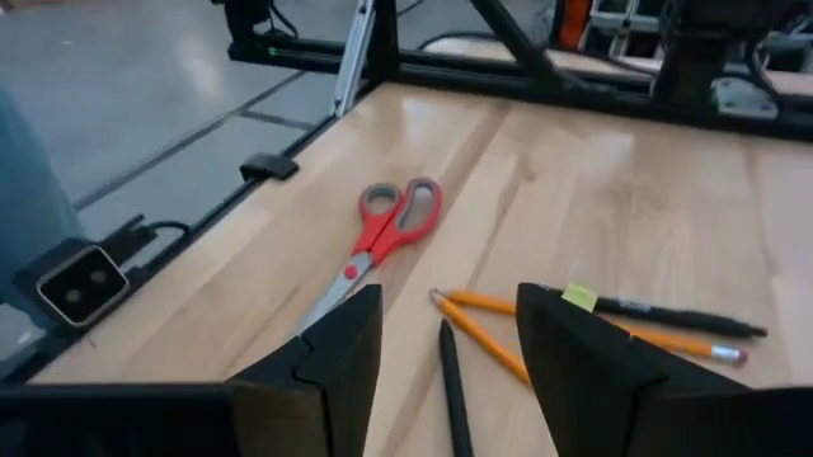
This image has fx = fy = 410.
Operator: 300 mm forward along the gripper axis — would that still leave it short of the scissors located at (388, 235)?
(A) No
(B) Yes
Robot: A
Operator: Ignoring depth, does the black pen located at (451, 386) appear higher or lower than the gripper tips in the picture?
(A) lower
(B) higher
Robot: A
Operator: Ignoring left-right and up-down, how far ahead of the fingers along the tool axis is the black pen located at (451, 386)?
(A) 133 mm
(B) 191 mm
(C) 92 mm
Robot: C
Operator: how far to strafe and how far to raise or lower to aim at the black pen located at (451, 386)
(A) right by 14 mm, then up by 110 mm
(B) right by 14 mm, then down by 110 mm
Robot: B
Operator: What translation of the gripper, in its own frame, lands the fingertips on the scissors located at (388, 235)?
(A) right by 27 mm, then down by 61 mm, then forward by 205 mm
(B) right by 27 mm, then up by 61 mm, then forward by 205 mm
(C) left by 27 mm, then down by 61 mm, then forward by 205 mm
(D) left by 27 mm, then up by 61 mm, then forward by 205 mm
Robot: C
